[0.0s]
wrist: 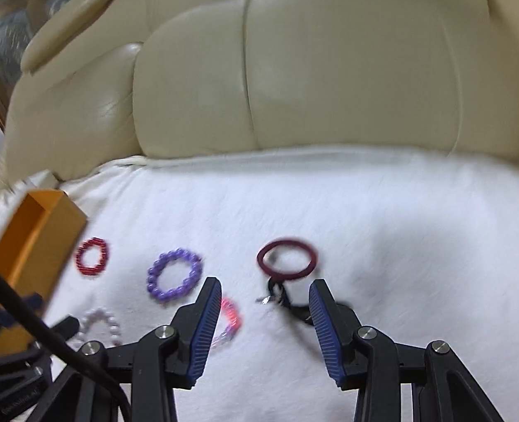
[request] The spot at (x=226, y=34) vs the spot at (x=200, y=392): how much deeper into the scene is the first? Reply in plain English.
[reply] By about 5 inches.
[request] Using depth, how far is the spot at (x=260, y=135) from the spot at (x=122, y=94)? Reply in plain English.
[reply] Around 12 inches.
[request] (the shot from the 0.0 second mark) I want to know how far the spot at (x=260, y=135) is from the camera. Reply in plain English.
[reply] Close to 12 inches.
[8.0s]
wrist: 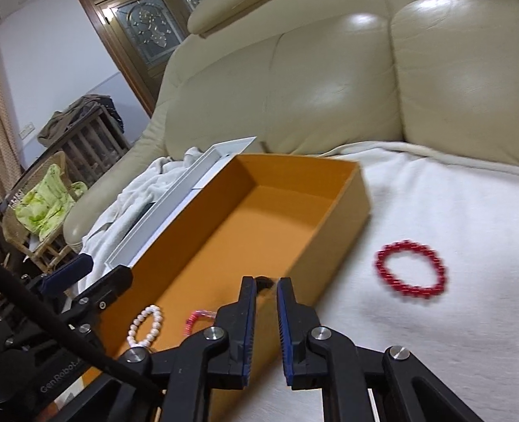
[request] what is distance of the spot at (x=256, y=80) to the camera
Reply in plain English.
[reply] Around 18 inches.
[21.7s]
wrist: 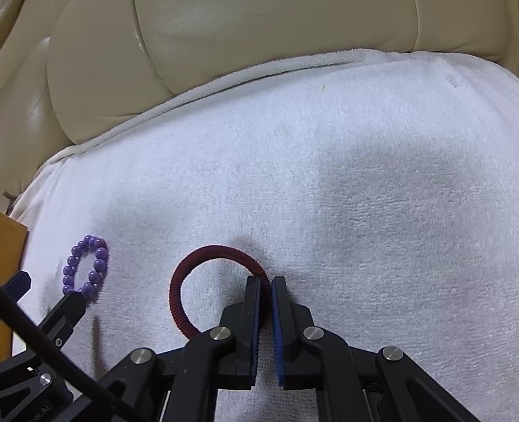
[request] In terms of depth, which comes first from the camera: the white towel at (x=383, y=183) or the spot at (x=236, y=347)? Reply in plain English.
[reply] the spot at (x=236, y=347)
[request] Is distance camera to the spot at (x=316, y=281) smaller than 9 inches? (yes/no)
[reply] Yes
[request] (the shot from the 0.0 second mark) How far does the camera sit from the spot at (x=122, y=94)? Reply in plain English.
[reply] Depth: 16 inches.
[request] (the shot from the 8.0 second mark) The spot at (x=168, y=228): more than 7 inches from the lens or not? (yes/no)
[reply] Yes
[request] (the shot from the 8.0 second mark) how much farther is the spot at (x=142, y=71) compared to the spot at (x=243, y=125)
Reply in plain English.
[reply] Close to 71 inches.
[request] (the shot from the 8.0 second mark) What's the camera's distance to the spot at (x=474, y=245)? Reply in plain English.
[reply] Its depth is about 6 inches.
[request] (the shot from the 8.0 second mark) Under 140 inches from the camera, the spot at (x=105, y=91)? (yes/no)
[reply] Yes
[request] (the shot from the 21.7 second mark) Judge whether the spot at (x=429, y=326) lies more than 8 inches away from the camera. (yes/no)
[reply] No
